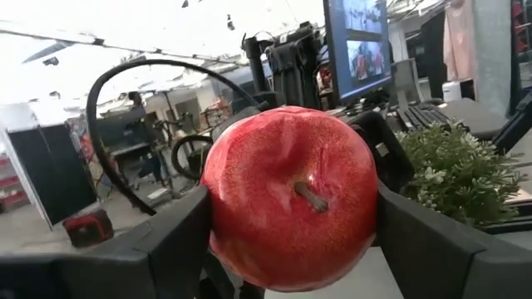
Prompt: Counting the red apple and the bushy potted plant, how many lie further left in the image than the bushy potted plant: one or none?
Response: one

Prompt: Sliding the bushy potted plant straight sideways out of the frame, which way is the longer trip, right or left?
Response: left

Prompt: Is it false that the red apple is closer to the camera than the bushy potted plant?
Response: no

Prompt: A shout from the camera bounces off each object. Which of the red apple or the bushy potted plant sends its echo back quicker?
Response: the red apple

